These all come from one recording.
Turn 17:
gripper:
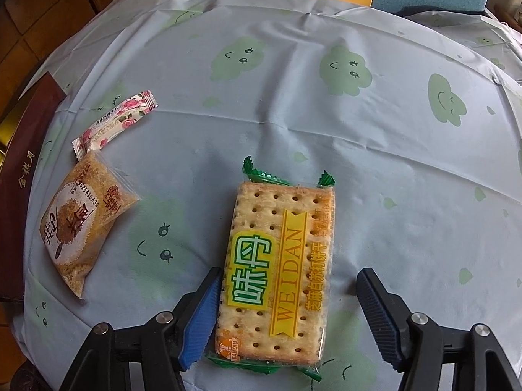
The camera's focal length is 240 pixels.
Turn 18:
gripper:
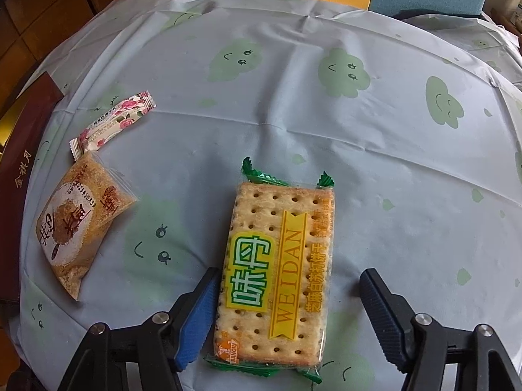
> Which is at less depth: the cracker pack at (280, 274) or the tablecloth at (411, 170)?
The cracker pack.
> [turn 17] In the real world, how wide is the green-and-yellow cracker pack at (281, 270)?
~4.6 centimeters.
